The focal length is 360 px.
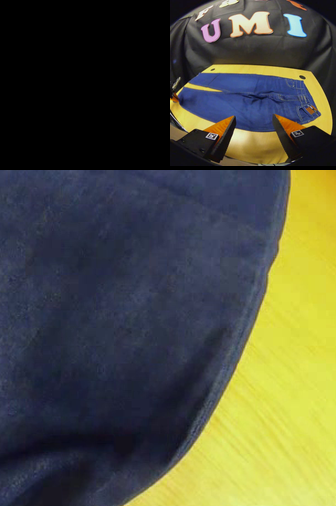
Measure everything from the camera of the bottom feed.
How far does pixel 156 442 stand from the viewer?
0.124 meters

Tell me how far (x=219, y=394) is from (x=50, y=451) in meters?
0.071

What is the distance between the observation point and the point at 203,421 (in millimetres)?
135

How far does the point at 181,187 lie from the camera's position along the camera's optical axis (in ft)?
0.565

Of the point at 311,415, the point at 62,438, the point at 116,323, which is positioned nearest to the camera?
the point at 62,438

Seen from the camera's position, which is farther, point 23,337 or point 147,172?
point 147,172

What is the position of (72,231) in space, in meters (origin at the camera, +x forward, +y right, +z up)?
(0.141, -0.036, 0.052)

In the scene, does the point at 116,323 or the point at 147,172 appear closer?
the point at 116,323

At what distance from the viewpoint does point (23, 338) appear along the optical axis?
0.391 ft

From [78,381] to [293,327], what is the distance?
111mm

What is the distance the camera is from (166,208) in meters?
0.163

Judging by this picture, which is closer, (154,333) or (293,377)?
(154,333)

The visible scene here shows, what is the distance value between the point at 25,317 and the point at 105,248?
48 mm

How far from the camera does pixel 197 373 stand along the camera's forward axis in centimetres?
13.8

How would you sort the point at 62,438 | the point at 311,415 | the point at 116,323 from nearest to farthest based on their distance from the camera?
the point at 62,438
the point at 116,323
the point at 311,415

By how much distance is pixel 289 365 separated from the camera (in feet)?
0.531

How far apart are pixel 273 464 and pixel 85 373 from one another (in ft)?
0.305

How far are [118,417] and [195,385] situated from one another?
0.033 m

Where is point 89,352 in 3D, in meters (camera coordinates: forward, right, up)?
(0.125, -0.028, -0.006)

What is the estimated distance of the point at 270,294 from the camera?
17.0cm

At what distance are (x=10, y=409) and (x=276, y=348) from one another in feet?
0.393

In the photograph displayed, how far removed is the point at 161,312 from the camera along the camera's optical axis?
0.462 feet

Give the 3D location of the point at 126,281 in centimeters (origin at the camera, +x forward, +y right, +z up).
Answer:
(14.0, -1.5, 2.5)
